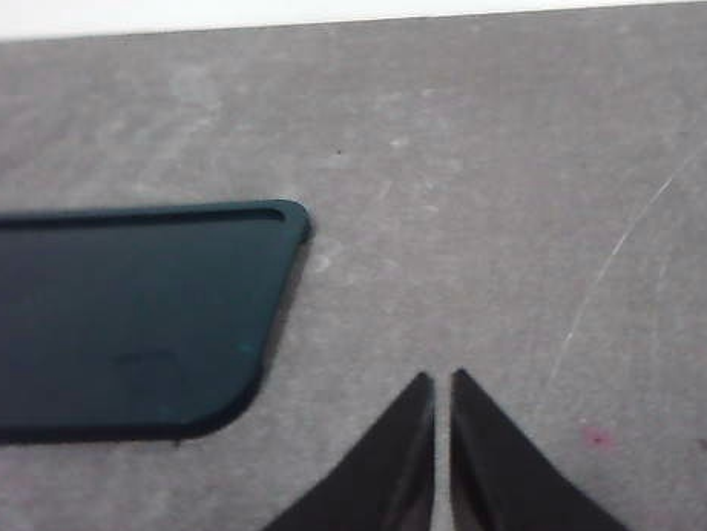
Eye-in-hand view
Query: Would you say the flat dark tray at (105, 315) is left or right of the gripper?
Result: Left
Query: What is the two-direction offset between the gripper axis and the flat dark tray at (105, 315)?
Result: Left by 15.7 cm and down by 8.4 cm
